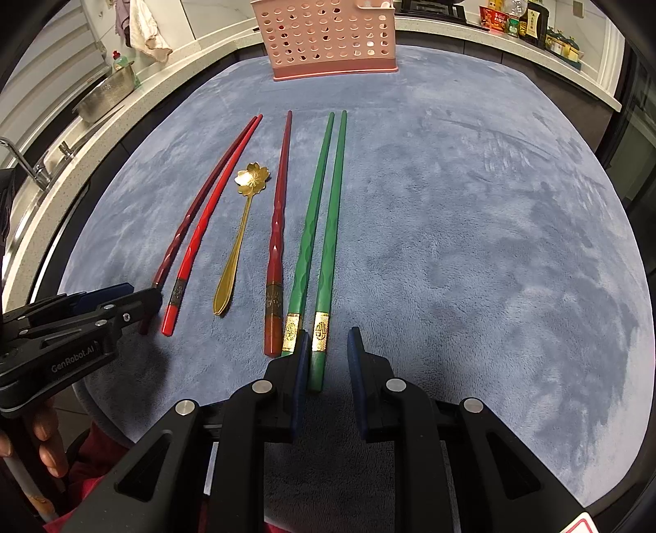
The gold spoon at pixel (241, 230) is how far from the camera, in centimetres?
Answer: Roughly 16.4 centimetres.
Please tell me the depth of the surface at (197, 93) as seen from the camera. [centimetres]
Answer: Close to 35.1 centimetres.
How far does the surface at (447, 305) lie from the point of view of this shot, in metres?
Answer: Depth: 0.121 metres.
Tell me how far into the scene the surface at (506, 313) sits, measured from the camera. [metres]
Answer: 0.112 metres or so.
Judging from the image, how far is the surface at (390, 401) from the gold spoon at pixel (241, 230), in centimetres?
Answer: Around 14.0 centimetres, point to point.
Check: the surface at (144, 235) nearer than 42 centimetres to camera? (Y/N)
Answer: Y
